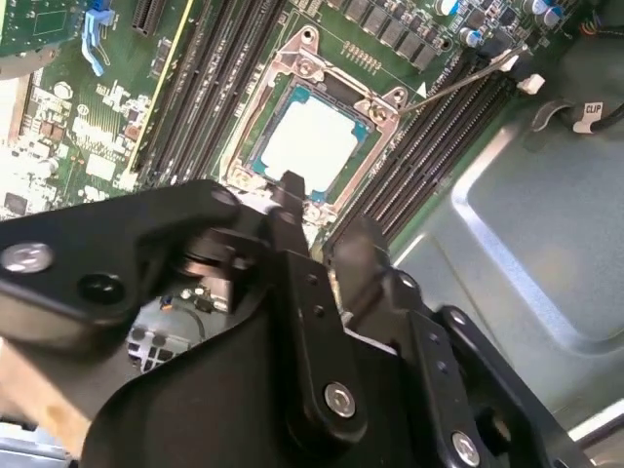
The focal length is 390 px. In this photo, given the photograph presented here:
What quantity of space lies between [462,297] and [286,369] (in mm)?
151

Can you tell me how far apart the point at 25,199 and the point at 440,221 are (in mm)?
243

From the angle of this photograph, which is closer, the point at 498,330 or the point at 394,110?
the point at 498,330

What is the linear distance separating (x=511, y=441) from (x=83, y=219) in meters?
0.10

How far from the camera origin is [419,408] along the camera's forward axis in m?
0.07

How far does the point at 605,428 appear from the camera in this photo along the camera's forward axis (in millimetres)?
120

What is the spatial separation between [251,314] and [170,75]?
0.15 m

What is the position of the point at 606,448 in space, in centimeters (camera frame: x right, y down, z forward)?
(9.4, 6.8, 12.2)

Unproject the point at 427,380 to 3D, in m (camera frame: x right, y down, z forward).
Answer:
(0.024, 0.030, 0.079)

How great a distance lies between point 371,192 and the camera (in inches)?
9.12

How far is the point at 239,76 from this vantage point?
7.48 inches

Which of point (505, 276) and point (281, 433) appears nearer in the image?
point (281, 433)

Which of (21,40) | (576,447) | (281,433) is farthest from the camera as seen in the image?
(21,40)

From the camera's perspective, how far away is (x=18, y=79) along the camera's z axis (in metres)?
0.18

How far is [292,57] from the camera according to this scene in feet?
0.61

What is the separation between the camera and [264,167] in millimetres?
214

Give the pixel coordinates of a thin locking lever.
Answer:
(453, 90)

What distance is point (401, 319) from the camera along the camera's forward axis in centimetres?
9.8
